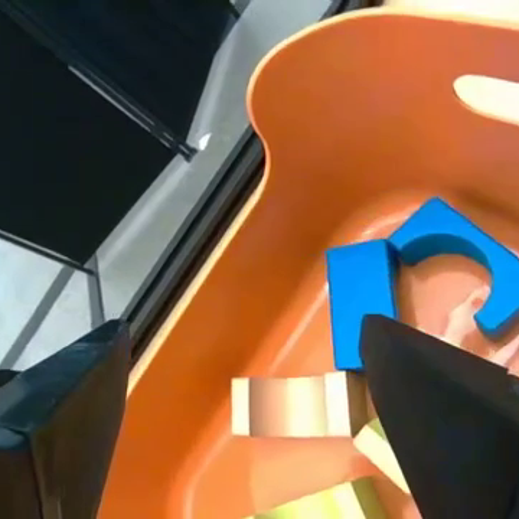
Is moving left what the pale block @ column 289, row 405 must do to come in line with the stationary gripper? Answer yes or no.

Yes.

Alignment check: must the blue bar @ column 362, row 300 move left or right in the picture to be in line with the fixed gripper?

Left.

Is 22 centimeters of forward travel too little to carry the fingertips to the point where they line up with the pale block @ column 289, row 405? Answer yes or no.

No.

